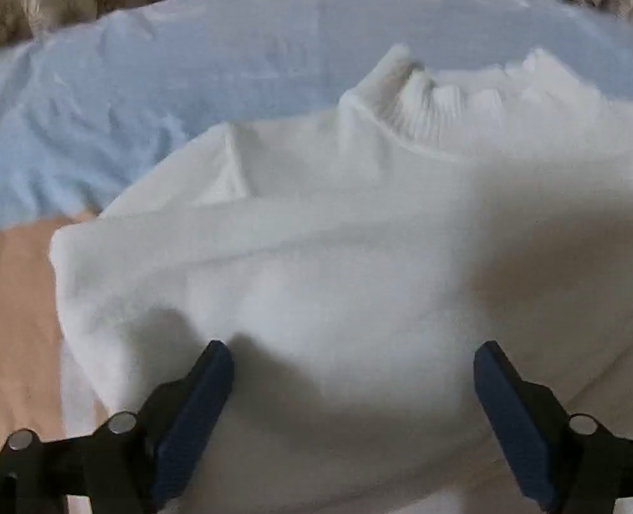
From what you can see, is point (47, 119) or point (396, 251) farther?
point (47, 119)

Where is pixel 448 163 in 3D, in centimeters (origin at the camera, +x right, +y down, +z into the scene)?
(6.3, -4.5, 17.6)

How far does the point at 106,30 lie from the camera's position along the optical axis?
248 mm

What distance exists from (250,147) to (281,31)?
132 mm

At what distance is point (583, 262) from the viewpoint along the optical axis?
14.9 centimetres

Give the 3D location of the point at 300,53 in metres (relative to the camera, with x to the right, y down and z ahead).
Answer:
(-0.012, -0.130, 0.227)

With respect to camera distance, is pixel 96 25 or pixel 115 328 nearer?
pixel 115 328

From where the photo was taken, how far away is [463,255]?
0.475 ft

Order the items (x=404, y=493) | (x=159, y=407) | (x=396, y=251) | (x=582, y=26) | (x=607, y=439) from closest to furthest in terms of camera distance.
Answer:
(x=607, y=439)
(x=159, y=407)
(x=404, y=493)
(x=396, y=251)
(x=582, y=26)

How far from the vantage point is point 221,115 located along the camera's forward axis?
0.198m

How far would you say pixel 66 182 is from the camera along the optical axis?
0.571ft

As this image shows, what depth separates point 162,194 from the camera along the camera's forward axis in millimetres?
155

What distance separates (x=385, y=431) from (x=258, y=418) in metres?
0.040

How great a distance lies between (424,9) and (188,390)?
32.2cm

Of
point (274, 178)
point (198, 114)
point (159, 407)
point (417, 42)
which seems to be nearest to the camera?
point (159, 407)

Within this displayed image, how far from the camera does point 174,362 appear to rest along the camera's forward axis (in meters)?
0.113

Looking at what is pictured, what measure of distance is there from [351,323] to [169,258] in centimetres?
6.7

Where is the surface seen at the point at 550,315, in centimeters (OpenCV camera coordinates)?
(9.3, 2.5, 13.5)

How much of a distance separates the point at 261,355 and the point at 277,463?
0.035 m

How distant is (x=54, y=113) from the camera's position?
20.1 centimetres

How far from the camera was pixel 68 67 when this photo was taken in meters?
0.225

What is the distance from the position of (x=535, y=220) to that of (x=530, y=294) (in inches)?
1.65

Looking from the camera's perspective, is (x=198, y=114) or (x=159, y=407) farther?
(x=198, y=114)
